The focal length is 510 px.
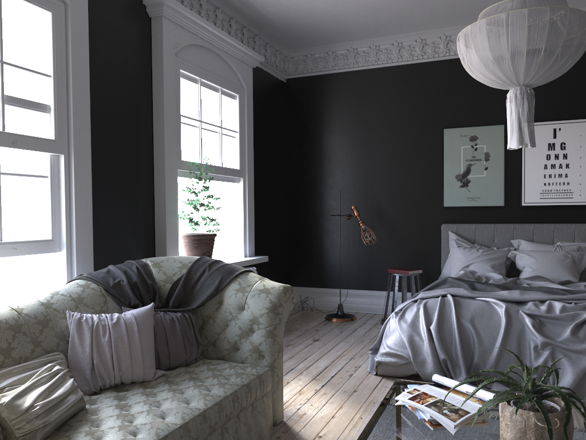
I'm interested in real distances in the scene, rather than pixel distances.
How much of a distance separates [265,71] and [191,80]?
2.06 meters

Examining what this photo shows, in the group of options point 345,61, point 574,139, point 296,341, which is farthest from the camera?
point 345,61

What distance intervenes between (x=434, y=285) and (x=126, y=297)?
9.89 ft

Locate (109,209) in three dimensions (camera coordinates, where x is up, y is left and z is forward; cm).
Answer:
(17, 156, 432)

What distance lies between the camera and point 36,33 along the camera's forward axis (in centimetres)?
354

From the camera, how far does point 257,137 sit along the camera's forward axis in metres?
6.89

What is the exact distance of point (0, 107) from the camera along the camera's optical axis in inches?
130

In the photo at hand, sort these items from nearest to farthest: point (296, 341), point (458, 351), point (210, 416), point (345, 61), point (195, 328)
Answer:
point (210, 416) → point (195, 328) → point (458, 351) → point (296, 341) → point (345, 61)

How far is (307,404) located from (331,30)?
5.00 metres

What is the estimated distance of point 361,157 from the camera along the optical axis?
7.38m

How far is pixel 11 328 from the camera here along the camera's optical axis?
2723 mm

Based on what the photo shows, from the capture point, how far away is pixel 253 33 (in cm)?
664

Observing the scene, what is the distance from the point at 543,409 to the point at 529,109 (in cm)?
208

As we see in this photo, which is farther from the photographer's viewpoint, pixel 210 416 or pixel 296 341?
pixel 296 341

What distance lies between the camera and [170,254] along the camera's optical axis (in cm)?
488

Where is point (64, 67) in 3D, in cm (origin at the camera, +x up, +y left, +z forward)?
(119, 168, 374)

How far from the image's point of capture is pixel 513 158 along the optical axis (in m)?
6.60

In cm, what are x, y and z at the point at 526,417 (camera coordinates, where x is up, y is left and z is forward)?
(-65, -81, 176)

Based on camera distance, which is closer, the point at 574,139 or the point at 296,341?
the point at 296,341

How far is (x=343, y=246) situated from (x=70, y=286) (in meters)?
4.78

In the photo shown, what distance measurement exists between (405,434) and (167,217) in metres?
3.38

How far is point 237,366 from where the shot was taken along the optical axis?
3.34 meters

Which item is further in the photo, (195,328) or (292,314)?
(292,314)
